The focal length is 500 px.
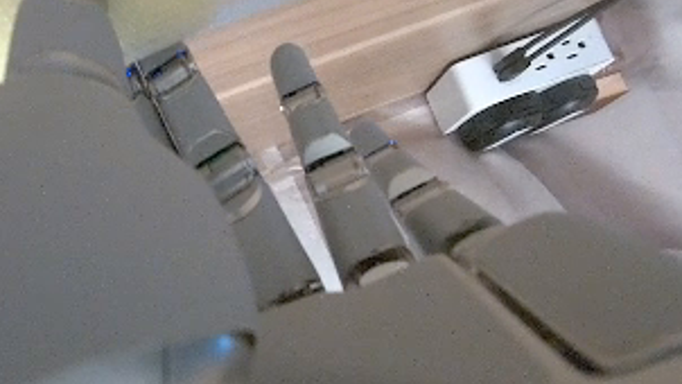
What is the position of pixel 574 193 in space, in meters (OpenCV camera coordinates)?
(0.209, -0.001, 0.532)

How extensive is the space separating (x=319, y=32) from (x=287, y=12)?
43mm

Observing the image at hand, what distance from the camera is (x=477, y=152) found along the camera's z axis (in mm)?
528

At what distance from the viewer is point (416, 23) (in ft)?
1.188

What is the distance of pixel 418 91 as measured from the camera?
527 millimetres

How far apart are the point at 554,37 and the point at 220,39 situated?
0.288 meters

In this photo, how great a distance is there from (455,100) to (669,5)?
219mm

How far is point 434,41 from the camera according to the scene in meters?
0.412

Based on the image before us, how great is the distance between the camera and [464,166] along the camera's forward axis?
0.515m

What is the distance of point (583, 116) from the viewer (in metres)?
0.569

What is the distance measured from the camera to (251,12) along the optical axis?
0.250 metres

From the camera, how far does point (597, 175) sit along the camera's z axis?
55.4cm

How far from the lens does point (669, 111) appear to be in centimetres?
55.4

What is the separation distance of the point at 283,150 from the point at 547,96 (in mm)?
243

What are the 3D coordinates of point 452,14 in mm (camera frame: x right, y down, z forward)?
(73, -115, 373)

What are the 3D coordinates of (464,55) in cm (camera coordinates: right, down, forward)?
(10.3, -11.3, 47.9)
